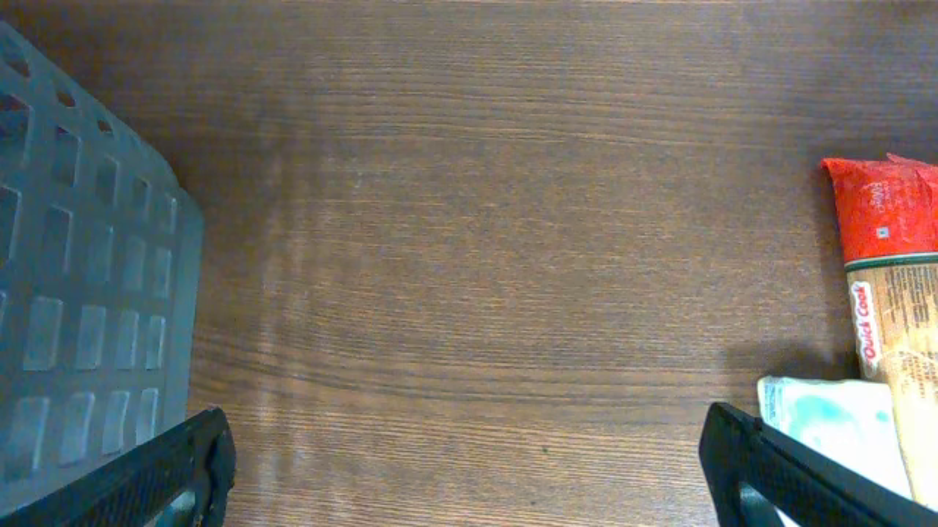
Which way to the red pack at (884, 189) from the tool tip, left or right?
Right
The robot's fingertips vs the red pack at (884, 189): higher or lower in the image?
Lower
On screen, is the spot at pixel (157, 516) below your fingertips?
Yes
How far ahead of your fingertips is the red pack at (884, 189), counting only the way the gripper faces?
0.180 metres
